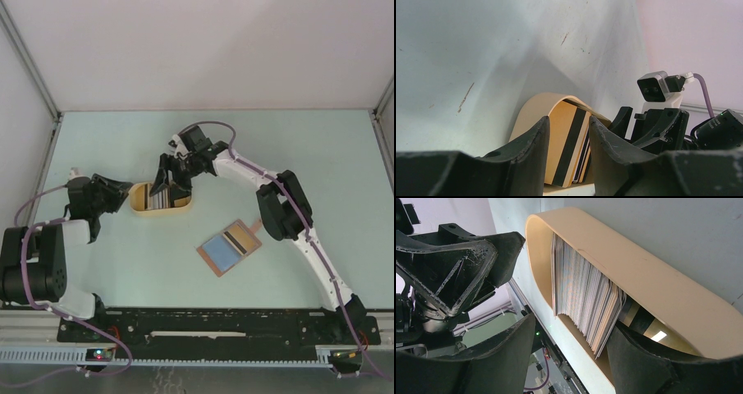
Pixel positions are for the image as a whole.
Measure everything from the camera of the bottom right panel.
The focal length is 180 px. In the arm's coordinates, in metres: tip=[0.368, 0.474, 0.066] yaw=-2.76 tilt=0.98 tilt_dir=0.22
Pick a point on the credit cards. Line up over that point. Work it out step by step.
Credit cards: pixel (584, 296)
Going straight down, the gripper lands at: (580, 310)
Gap right in the image ≈ 0.003 m
Gap up in the image ≈ 0.018 m
Image right, in the arm's axes = (cos(yaw), sin(yaw)) = (cos(-2.76), sin(-2.76)) = (-0.928, -0.372)
Image up, in the arm's axes = (-sin(yaw), cos(yaw)) = (0.372, -0.928)
Move = gap right × image right + gap up × image up = 0.003 × (-0.928, -0.372) + 0.018 × (0.372, -0.928) = (0.004, -0.018) m
New position = tip + move = (0.368, 0.474) + (0.004, -0.018) = (0.372, 0.456) m
Length of the move = √(0.004² + (-0.018)²) = 0.018 m
Lined up before moving (within 0.02 m)? 0.018 < 0.02, so yes
